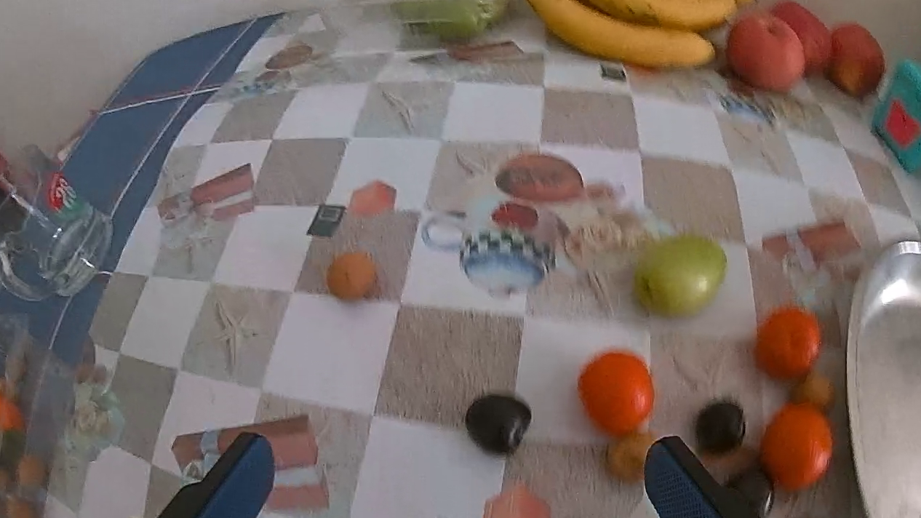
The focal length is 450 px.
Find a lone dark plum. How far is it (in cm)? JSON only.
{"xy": [499, 423], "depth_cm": 18.6}
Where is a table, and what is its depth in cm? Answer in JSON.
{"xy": [332, 332], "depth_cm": 23.8}
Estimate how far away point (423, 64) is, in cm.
33.3
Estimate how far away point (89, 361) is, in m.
0.25
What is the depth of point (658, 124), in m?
0.27
